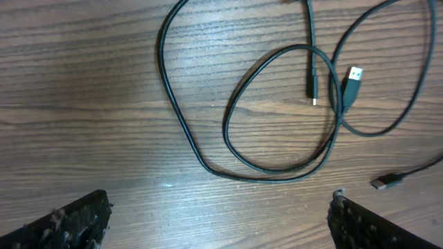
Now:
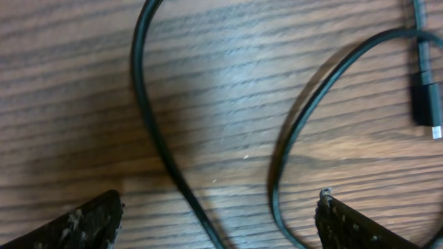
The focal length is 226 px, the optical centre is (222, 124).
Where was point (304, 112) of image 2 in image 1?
[245, 84]
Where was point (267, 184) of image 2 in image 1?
[222, 121]
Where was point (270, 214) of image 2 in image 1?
[223, 138]
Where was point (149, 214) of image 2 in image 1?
[158, 131]
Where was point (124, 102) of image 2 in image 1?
[149, 70]
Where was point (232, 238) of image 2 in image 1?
[201, 149]
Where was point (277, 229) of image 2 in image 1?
[226, 147]
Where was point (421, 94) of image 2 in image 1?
[310, 80]
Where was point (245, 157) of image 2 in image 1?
[212, 105]
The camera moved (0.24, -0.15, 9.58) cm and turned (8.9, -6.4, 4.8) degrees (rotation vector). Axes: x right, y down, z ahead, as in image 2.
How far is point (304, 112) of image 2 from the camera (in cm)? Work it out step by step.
Match in image 1: (245, 84)
Lens distortion: small
Without the rotation = (245, 84) rotated by (-8.9, 6.4, -4.8) degrees = (268, 116)
Parallax in x = 268 - 304 = -36 px
Pixels from centre = 268 - 222 = 46 px
Depth = (focal length * move right - pixels from centre * move ahead) / parallax = (226 * 0.24 - 46 * 9.58) / (-36) = (54.24 - 440.68) / (-36) = -386.44 / (-36) = 10.7 cm
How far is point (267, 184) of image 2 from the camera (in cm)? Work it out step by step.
Match in image 1: (222, 121)
Lens distortion: small
Without the rotation = (222, 121) rotated by (-8.9, 6.4, -4.8) degrees = (249, 155)
Parallax in y = 155 - 184 = -29 px
Pixels from centre = 155 - 124 = 31 px
Depth = (focal length * move down - pixels from centre * move ahead) / parallax = (226 * (-0.15) - 31 * 9.58) / (-29) = (-33.9 - 296.98) / (-29) = -330.88 / (-29) = 11.4 cm
